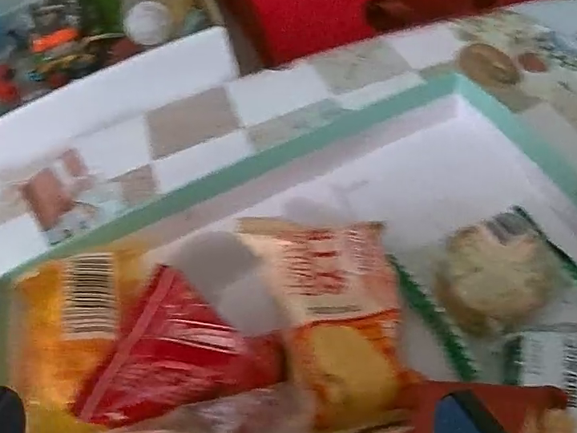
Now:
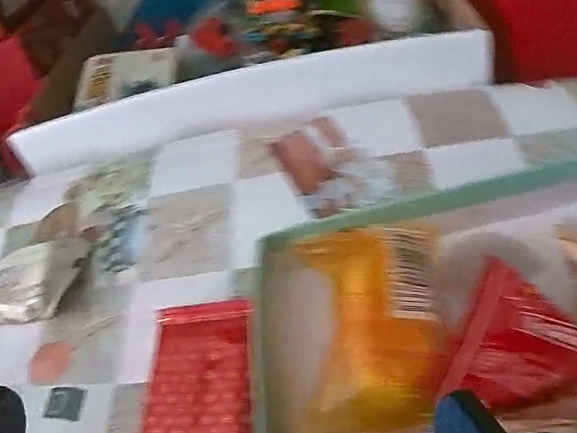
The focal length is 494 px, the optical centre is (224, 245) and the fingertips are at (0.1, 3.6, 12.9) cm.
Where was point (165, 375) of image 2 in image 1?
out of view
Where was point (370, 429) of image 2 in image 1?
out of view
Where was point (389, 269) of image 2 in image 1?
[65, 296]
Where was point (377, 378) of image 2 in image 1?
[56, 398]
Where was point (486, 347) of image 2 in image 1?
[132, 360]
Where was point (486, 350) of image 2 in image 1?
[132, 362]
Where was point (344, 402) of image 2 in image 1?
[37, 423]
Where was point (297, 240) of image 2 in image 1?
[19, 278]
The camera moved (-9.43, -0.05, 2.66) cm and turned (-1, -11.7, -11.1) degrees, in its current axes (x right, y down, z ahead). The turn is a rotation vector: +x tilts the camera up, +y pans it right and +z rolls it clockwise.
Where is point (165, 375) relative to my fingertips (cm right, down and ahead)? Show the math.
Match in image 1: out of view, so can't triangulate
Estimated depth: about 23.7 cm
Right of the camera: about -2.9 cm
Down from the camera: about 6.4 cm
From the fingertips = (right, down, depth) - fingertips = (-2.9, 6.4, 23.7) - (0.1, 3.6, 12.9) = (-3.0, 2.8, 10.8) cm
Would the fingertips close on that exact spot? no
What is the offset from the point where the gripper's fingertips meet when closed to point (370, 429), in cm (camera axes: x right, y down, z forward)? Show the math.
Match in image 1: out of view, so can't triangulate
Estimated depth: about 17.0 cm
Right of the camera: about 5.5 cm
Down from the camera: about 6.9 cm
From the fingertips = (right, down, depth) - fingertips = (5.5, 6.9, 17.0) - (0.1, 3.6, 12.9) = (5.4, 3.3, 4.1) cm
Would the fingertips close on that exact spot? no
